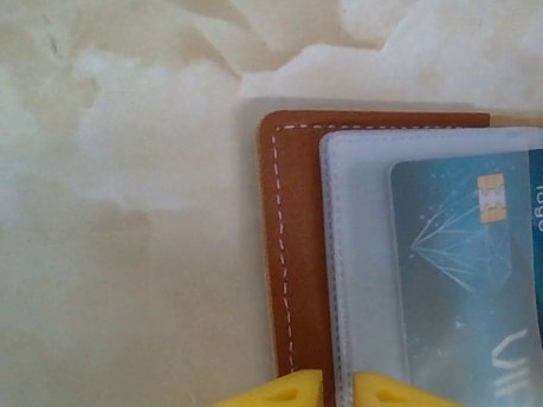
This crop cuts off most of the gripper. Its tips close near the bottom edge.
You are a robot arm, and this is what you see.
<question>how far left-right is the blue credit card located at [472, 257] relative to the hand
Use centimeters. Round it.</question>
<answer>3cm to the right</answer>
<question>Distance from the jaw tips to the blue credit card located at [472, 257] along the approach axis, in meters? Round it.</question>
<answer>0.02m</answer>
